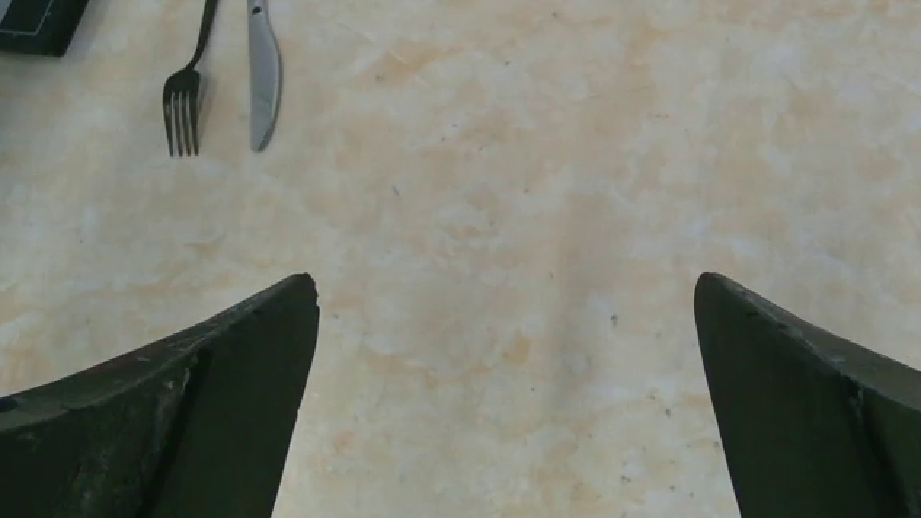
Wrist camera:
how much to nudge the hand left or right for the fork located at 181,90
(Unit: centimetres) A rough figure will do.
left: 23 centimetres
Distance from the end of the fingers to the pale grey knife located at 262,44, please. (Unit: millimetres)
374 millimetres
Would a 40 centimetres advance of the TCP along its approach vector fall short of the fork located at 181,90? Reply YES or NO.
NO
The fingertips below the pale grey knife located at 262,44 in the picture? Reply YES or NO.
YES
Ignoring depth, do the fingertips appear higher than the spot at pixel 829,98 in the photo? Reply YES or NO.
NO
